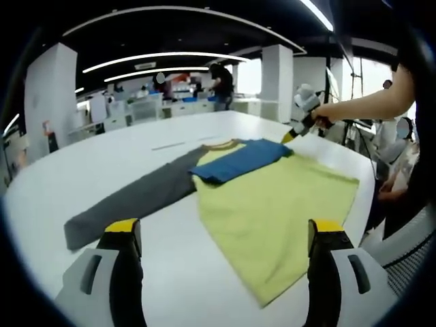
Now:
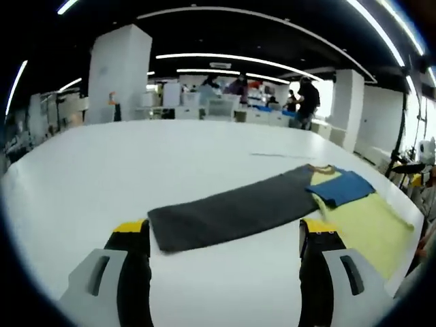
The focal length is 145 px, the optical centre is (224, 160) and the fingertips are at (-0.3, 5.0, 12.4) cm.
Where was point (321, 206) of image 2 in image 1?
[199, 186]
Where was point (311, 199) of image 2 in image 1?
[190, 181]
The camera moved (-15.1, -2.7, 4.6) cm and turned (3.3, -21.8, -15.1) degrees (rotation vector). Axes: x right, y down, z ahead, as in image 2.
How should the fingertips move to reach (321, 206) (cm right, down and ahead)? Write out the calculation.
In image 1: (199, 186)
Lens distortion: too large to triangulate
Estimated depth ≈ 23.1 cm
Right of the camera ≈ 19.5 cm
Down from the camera ≈ 9.3 cm
From the fingertips = (right, down, depth) - fingertips = (19.5, 9.3, 23.1) - (-0.3, 5.0, 12.4) = (19.8, 4.3, 10.7) cm
Between the fingers? no
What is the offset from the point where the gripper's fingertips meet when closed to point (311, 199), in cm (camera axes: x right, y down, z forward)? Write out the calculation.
In image 1: (190, 181)
Lens distortion: too large to triangulate
Estimated depth ≈ 26.1 cm
Right of the camera ≈ 18.7 cm
Down from the camera ≈ 8.5 cm
From the fingertips = (right, down, depth) - fingertips = (18.7, 8.5, 26.1) - (-0.3, 5.0, 12.4) = (19.0, 3.5, 13.7) cm
Between the fingers? no
